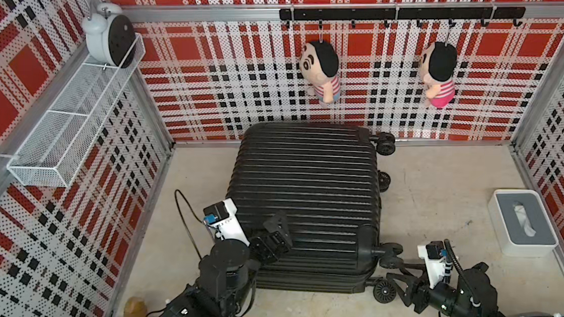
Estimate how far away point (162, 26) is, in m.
0.96
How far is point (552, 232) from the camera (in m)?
0.95
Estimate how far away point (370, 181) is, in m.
0.87
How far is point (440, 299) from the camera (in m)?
0.75
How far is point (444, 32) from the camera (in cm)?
98.6
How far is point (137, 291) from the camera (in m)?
0.91
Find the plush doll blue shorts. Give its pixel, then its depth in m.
(320, 61), 0.925 m
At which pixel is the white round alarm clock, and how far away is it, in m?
(111, 38), 0.794 m
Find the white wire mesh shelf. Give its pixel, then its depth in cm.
(52, 155), 69.7 cm
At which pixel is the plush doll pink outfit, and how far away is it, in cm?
(438, 62), 95.7 cm
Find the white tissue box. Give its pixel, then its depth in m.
(523, 226), 0.965 m
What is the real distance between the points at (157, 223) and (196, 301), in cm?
57.2
